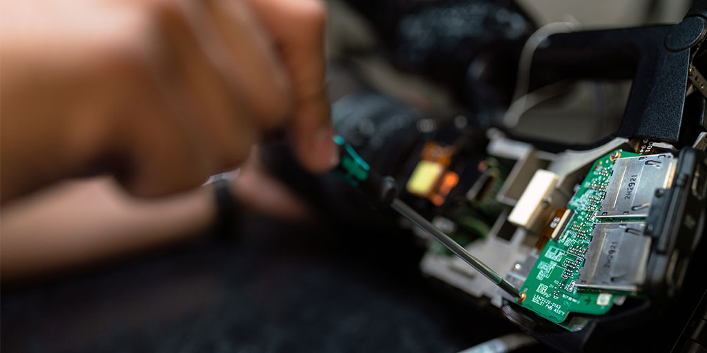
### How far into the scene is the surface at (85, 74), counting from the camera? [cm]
20.0 centimeters or so.

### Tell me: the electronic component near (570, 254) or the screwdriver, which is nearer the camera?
Should be the electronic component.

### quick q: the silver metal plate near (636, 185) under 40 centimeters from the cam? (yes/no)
Yes

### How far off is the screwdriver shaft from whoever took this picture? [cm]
20.1 centimeters.

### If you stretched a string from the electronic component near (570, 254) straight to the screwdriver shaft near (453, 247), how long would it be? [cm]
It's about 4.1 centimeters.

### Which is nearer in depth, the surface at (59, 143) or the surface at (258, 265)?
Closer: the surface at (59, 143)

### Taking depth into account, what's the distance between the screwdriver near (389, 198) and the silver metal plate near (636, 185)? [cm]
Close to 9.2 centimeters.

